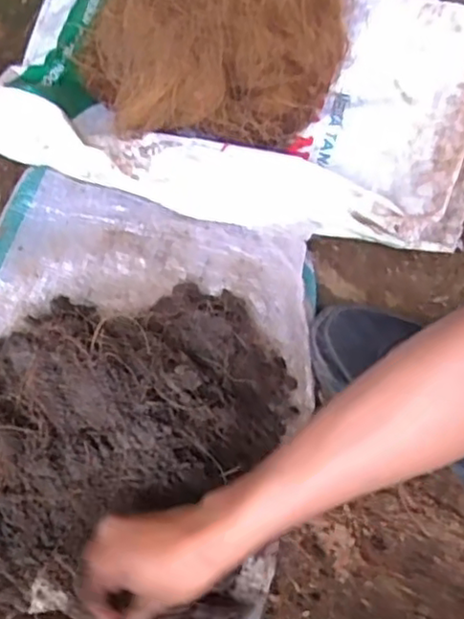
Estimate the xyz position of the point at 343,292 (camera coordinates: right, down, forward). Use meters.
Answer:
(0.103, -0.015, 0.644)

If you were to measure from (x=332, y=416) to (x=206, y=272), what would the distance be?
26.8 centimetres

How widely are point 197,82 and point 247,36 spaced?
0.077 metres

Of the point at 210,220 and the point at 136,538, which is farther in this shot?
the point at 210,220

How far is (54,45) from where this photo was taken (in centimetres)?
67.4

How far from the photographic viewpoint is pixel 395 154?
697 mm

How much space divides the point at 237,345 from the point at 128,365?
0.101 meters

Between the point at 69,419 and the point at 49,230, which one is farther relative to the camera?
the point at 49,230

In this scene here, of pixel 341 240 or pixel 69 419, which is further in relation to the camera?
pixel 341 240

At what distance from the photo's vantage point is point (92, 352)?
0.512m

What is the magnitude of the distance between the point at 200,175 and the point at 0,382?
26.6cm

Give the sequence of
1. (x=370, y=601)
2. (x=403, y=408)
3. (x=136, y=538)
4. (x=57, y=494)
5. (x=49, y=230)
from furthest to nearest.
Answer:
(x=49, y=230)
(x=370, y=601)
(x=57, y=494)
(x=136, y=538)
(x=403, y=408)

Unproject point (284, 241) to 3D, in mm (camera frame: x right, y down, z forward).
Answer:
(45, -60, 611)

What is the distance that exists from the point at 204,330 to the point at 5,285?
0.597ft

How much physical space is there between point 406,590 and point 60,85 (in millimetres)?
568

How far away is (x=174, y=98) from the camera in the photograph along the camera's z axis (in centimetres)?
56.1

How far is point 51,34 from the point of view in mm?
674

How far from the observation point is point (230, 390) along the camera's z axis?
54.9cm

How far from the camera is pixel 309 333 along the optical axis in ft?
1.956

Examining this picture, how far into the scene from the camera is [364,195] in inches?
24.57

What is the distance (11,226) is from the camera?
0.582 m

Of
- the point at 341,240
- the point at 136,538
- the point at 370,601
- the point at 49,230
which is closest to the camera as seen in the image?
the point at 136,538

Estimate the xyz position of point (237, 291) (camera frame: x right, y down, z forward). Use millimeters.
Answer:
(3, -16, 624)
